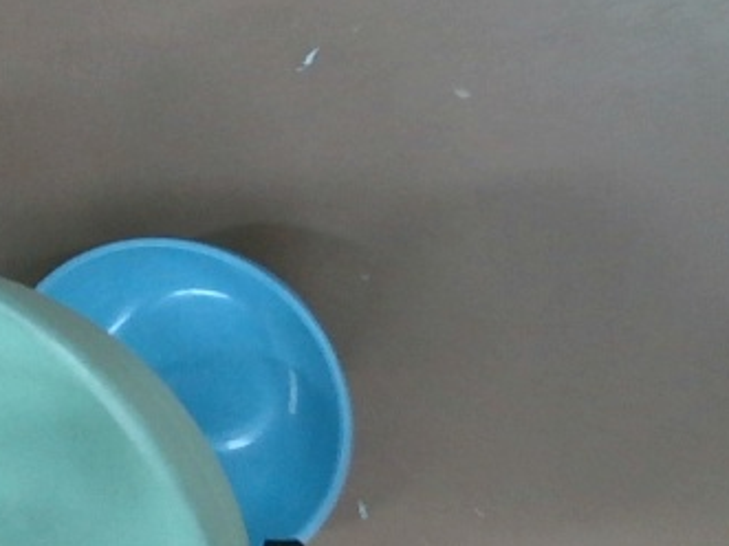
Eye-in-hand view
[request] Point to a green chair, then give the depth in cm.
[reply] Can't see any green chair
[request] Find a blue bowl. Give the pixel, then the depth in cm.
[reply] (216,364), 33.2 cm
[request] Depth estimate for pixel (133,230), please.
[reply] Around 33.7 cm
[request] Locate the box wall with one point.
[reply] Box wall not found
